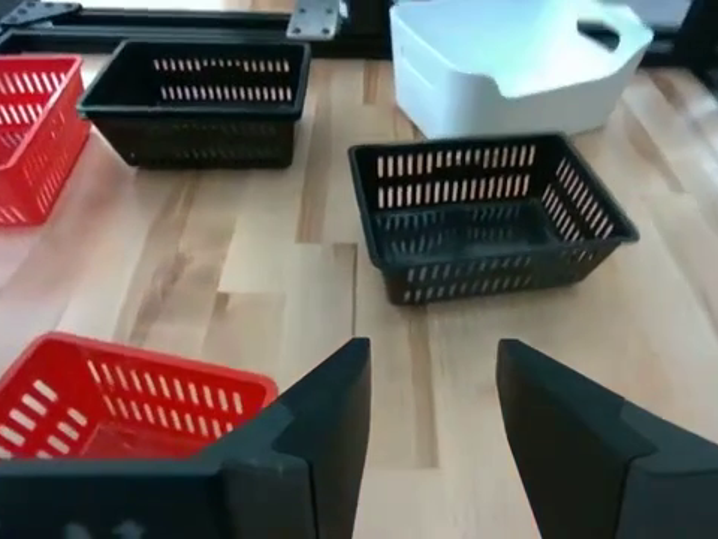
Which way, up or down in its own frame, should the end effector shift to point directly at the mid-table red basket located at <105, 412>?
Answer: down
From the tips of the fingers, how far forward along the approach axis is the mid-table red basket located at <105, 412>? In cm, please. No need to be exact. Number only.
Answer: 11
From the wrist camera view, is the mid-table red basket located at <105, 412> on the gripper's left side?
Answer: Yes.
